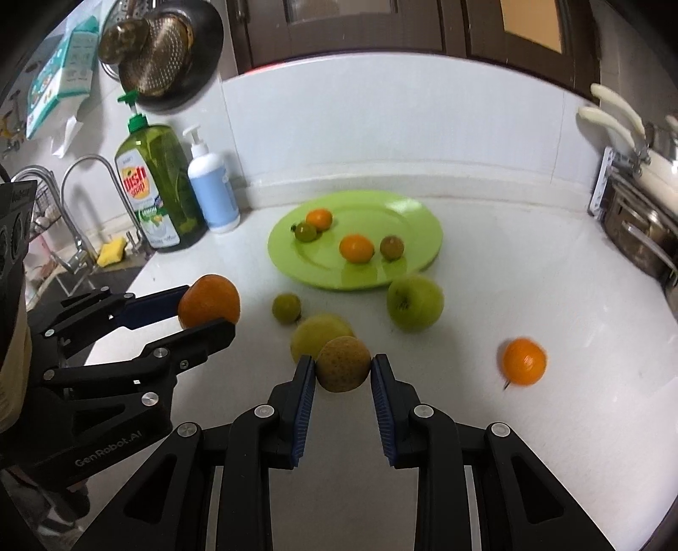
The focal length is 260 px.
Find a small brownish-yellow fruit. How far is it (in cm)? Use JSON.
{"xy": [342, 366], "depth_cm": 11.2}
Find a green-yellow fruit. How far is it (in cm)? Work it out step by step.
Location: (318, 329)
Opposite edges: (291, 352), (342, 319)
Apparent size = √((342 − 291)² + (352 − 319)²) = 61 px
Physical size ≈ 4.5 cm
Depth = focal length × physical size ÷ apparent size = 260 × 4.5 ÷ 61 = 19.2 cm
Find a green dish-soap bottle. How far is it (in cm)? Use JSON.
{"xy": [151, 163], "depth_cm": 26.7}
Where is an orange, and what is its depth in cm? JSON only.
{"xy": [212, 297], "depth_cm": 13.2}
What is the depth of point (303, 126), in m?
0.347
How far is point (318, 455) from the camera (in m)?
0.157
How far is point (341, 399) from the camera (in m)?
0.188
